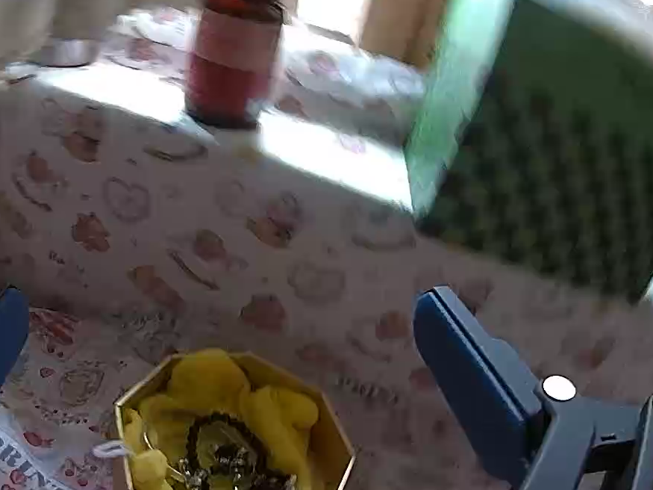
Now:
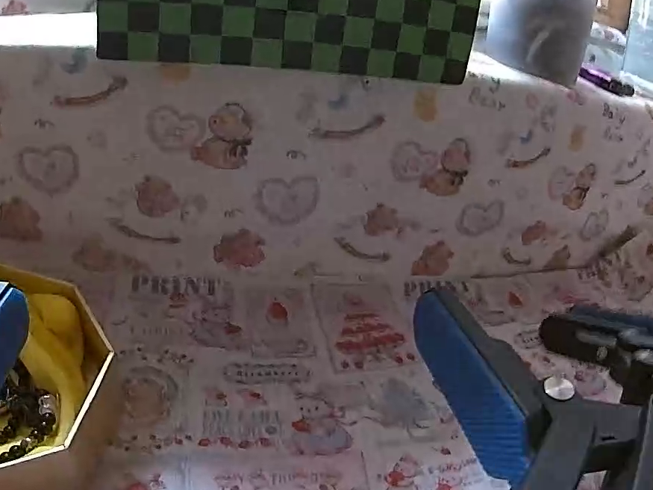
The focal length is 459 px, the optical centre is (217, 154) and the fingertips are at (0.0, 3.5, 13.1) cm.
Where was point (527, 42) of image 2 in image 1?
out of view
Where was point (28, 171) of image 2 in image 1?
[296, 280]
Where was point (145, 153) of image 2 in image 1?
[402, 295]
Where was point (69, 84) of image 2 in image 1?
[368, 229]
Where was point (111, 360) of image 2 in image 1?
[352, 461]
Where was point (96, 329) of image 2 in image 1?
[339, 433]
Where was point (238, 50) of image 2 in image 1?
[516, 254]
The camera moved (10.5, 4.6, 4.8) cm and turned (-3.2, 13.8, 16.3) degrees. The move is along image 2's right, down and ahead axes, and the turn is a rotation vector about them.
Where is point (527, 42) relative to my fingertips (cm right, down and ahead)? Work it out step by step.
Same point in image 1: out of view, so can't triangulate
Depth by eye ≈ 24.8 cm
Right of the camera ≈ 20.7 cm
Down from the camera ≈ -7.4 cm
Offset = (right, down, depth) − fingertips = (20.7, -7.4, 24.8) − (0.0, 3.5, 13.1) = (20.7, -10.9, 11.7) cm
Between the fingers? no
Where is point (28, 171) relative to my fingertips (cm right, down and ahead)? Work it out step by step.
Same point in image 1: (296, 280)
Lens distortion: too large to triangulate
Depth by eye ≈ 24.0 cm
Right of the camera ≈ -10.5 cm
Down from the camera ≈ 0.9 cm
Offset = (right, down, depth) − fingertips = (-10.5, 0.9, 24.0) − (0.0, 3.5, 13.1) = (-10.5, -2.6, 10.9) cm
Between the fingers? no
